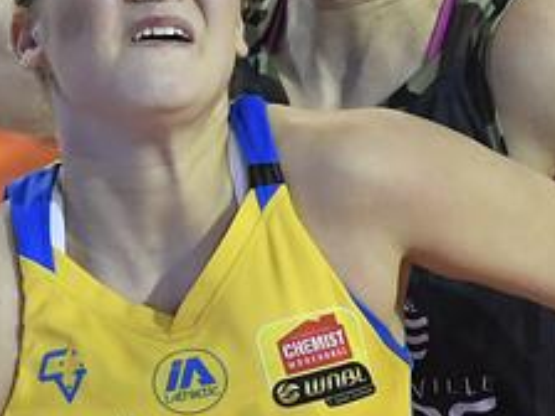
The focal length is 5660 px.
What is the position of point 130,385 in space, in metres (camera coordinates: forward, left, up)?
(5.81, 0.15, -0.18)

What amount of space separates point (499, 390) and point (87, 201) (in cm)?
95

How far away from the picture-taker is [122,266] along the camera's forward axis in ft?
20.0

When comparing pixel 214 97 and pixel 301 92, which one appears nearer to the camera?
pixel 214 97

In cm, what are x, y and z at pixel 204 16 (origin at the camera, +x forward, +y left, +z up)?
(602, 8, 20)

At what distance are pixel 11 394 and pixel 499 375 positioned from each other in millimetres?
1190

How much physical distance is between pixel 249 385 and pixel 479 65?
1.30 meters

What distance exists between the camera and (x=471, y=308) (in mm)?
6909

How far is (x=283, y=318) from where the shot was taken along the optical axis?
5.89 metres

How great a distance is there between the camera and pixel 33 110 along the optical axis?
293 inches

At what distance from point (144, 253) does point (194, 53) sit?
257 mm

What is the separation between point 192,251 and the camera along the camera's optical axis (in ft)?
20.0

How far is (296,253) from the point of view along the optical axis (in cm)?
600

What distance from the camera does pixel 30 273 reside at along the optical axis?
19.7ft

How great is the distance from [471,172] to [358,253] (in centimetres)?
19

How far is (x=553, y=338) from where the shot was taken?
23.0 feet

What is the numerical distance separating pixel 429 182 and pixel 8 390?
0.55 metres

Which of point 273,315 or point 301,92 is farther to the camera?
point 301,92

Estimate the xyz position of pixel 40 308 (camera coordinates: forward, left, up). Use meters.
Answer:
(5.94, 0.25, -0.11)

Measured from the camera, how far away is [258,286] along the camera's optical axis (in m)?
5.93

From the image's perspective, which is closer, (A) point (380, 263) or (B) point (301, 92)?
(A) point (380, 263)
